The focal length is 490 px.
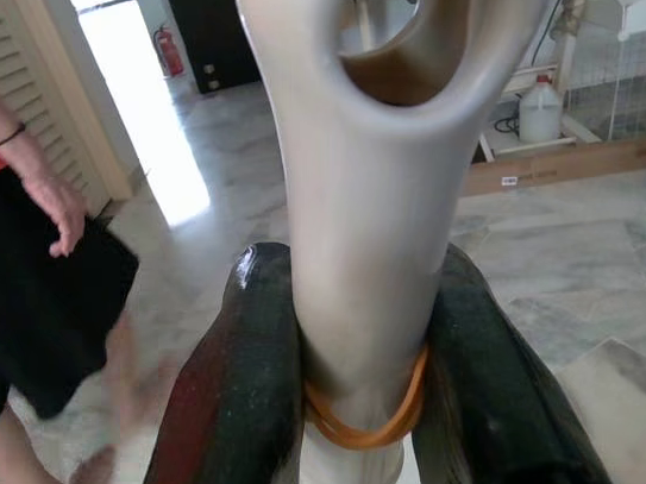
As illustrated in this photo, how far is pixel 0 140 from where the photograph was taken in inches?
25.01

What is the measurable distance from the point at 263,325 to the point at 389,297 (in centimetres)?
1.9

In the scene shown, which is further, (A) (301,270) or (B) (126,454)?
(B) (126,454)

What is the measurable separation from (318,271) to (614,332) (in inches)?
47.22

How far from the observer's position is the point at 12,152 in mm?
639

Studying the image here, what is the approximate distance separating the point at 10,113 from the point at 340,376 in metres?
0.74

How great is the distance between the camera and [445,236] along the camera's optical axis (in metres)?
0.06

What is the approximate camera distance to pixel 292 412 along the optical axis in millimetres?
60

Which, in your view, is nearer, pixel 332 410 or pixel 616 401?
pixel 332 410

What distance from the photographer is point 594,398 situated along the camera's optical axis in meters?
0.95

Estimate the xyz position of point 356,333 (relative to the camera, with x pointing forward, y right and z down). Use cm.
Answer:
(6.5, 0.4, 1.2)

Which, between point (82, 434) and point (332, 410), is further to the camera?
point (82, 434)

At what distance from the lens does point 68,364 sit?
0.80 m

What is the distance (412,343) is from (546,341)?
1.14 metres

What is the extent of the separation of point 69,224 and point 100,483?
603 millimetres

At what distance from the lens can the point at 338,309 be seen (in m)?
0.06

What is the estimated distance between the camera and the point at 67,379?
2.642 feet

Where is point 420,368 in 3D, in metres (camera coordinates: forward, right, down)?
(0.073, 0.015, 0.019)

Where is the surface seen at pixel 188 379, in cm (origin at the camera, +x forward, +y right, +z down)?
(6.5, -1.8, 1.9)

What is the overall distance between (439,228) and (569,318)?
1.21 meters

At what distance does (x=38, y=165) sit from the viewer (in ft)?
2.14
